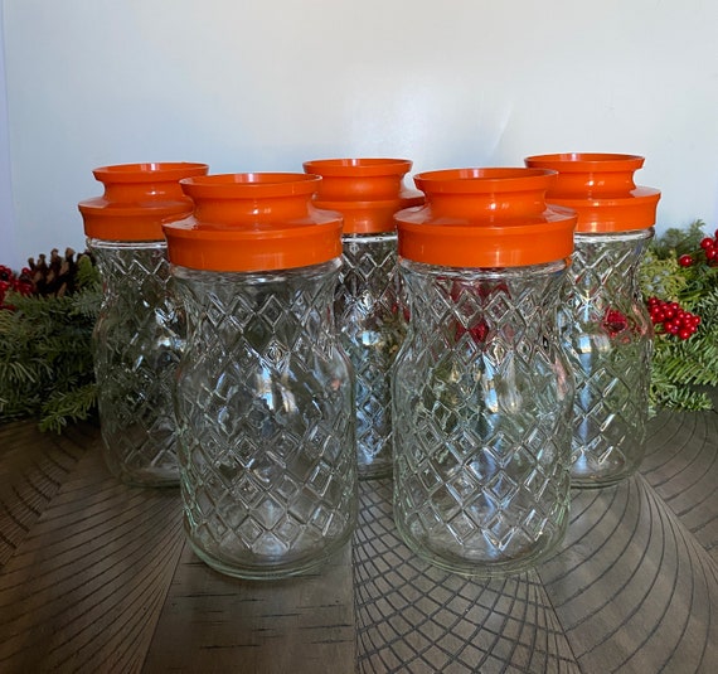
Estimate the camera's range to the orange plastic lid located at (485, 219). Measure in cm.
52.5 centimeters

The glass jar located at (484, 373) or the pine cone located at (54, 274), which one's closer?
the glass jar

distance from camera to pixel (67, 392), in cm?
76.6 centimeters

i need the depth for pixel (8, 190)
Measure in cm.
88.2 centimeters

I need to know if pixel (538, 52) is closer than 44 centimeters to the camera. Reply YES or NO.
NO

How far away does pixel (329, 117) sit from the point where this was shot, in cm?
84.0 centimeters

